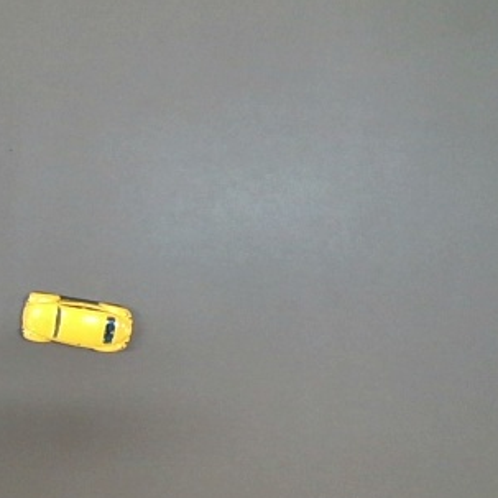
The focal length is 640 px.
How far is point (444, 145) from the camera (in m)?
0.633
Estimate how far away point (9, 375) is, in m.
0.630
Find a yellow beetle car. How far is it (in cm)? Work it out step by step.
Location: (51, 316)
Edges: (22, 314), (131, 330)
Span in the image = sqrt((131 - 22)^2 + (330 - 314)^2) = 110 px
Actual span: about 10.3 cm
Depth = focal length * actual span / span in the image = 640 * 10.3 / 110 = 59.9 cm
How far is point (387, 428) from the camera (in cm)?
64.4
